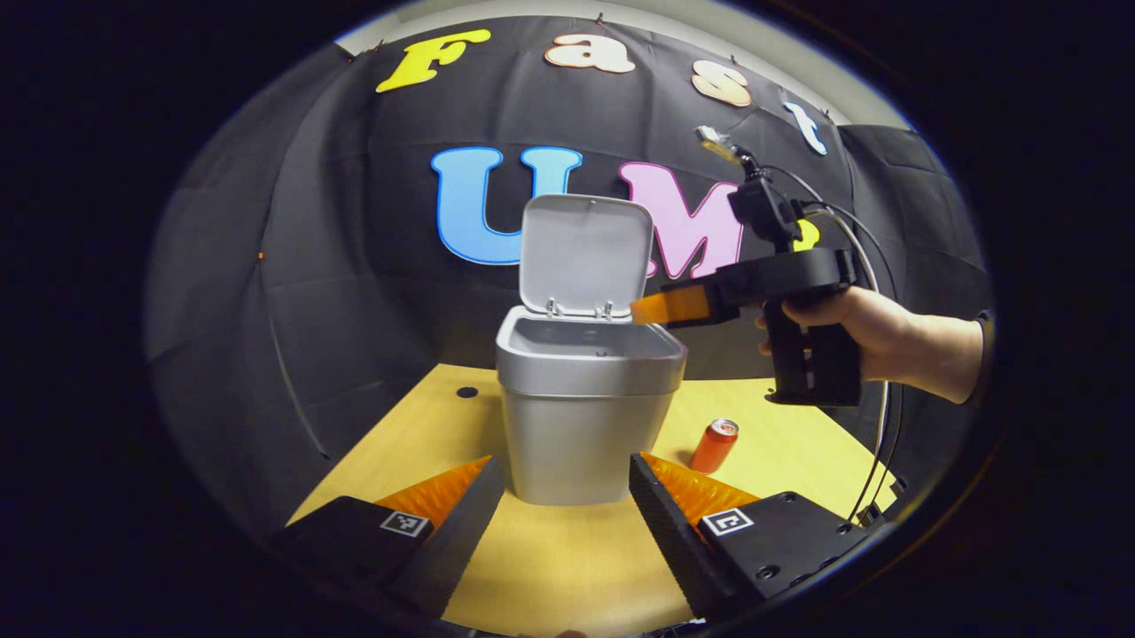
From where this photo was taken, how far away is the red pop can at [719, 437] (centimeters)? 38.5 cm
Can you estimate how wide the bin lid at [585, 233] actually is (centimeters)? 19.2 cm
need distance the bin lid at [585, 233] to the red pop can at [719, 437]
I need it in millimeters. 424 mm
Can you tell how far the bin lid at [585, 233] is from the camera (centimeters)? 38.8 cm
